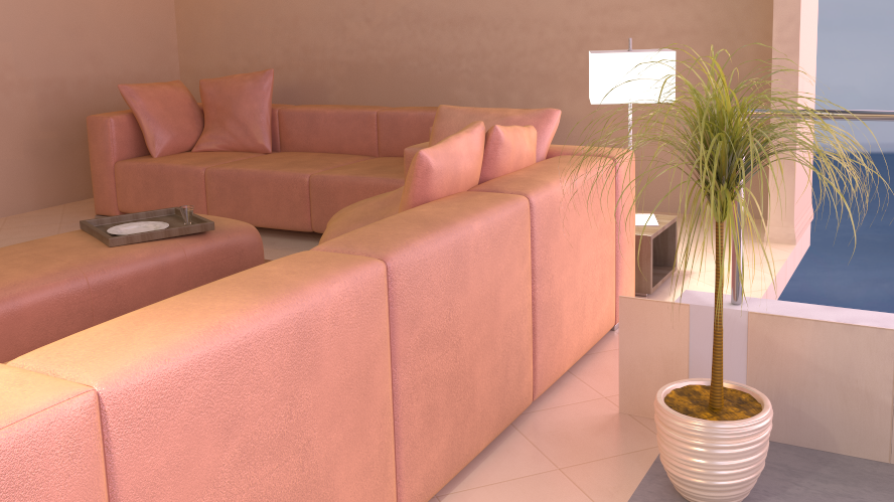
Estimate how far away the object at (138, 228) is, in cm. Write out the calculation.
Endpoints: (106, 231), (168, 222)
Real size ≈ 25.5 cm
Apparent size = √((168 − 106)² + (231 − 222)²) = 63 px
Focal length ≈ 890 px
Depth = focal length × real size / apparent size = 890 × 25.5 / 63 = 360.2 cm
